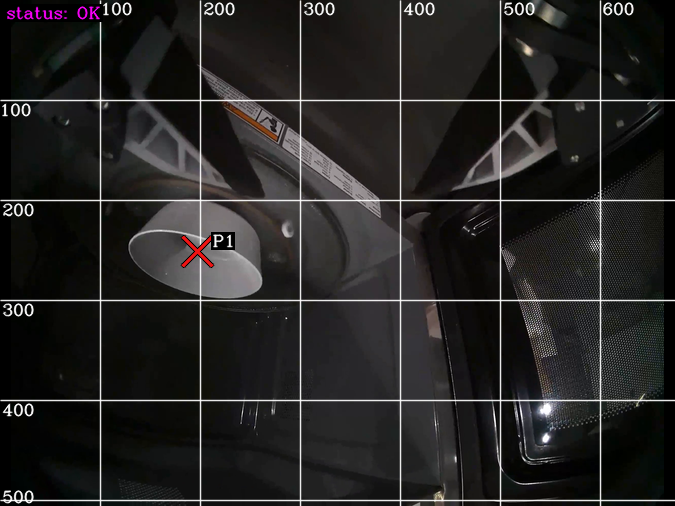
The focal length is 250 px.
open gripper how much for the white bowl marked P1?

9.7 centimeters.

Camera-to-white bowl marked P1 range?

26.1 centimeters.

